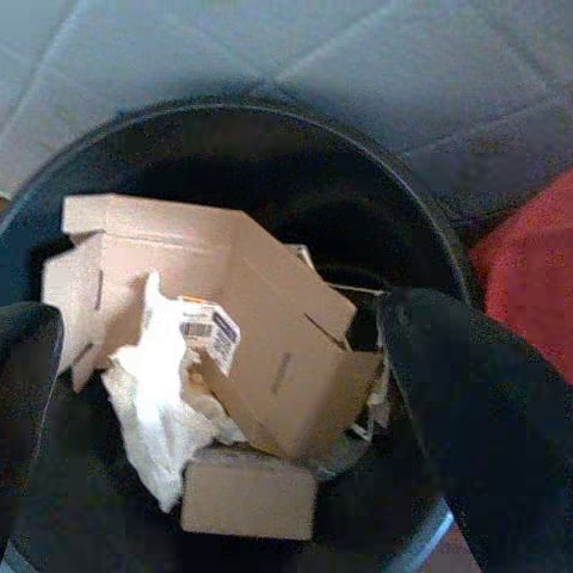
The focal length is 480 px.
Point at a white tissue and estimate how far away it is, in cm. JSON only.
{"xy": [164, 430], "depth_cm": 33.9}
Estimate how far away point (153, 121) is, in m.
0.295
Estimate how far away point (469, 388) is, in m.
0.072
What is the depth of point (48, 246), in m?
0.323
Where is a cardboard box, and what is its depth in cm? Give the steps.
Location: (251, 494)
Edge pixels: (185, 488), (315, 498)
Apparent size = √((315 − 185)² + (498 − 488)²) = 130 px
Physical size ≈ 8.0 cm
Distance from the camera = focal length × physical size ÷ apparent size = 480 × 8.0 ÷ 130 = 29.5 cm
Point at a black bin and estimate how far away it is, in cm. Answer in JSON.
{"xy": [164, 160], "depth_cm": 32.8}
